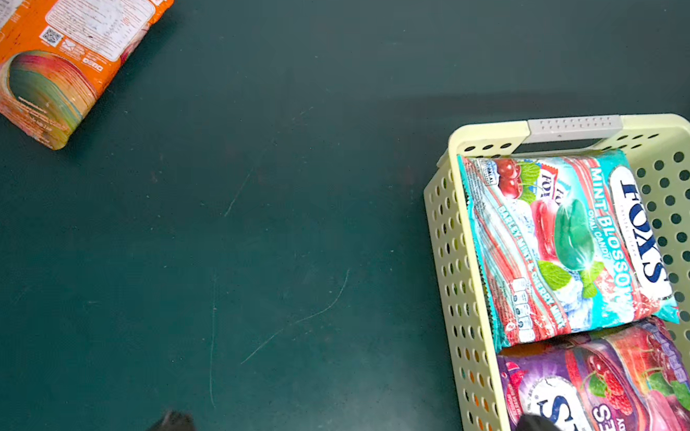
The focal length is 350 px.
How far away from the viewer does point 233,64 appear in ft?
1.077

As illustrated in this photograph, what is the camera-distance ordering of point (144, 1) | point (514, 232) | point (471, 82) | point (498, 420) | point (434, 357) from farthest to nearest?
point (471, 82) > point (144, 1) > point (434, 357) > point (514, 232) > point (498, 420)

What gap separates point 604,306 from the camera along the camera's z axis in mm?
249

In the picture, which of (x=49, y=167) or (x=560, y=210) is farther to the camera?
(x=49, y=167)

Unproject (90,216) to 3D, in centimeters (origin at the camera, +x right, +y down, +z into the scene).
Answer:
(-19.6, 0.2, 27.7)

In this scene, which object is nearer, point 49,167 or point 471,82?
point 49,167

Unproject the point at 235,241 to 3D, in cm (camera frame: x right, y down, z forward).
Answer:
(-8.8, 2.1, 28.6)

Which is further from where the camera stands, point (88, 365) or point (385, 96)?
point (385, 96)

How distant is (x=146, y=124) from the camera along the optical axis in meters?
0.303

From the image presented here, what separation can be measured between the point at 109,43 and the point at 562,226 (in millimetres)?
382

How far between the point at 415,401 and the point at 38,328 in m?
0.281

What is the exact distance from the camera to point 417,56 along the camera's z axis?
354 mm

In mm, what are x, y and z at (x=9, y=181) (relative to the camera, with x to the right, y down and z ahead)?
(-256, -23, 277)

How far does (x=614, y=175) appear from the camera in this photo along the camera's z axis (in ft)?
0.881

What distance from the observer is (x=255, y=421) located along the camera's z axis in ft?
0.826

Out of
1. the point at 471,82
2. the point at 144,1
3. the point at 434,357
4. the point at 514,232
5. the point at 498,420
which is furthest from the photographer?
the point at 471,82

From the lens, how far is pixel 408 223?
12.11 inches

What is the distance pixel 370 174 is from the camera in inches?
12.40

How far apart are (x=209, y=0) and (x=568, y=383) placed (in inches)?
16.38

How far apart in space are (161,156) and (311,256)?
0.478ft

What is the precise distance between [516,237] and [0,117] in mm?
406

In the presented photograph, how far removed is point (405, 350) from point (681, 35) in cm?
47.0

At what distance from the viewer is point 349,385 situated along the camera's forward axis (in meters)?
0.266
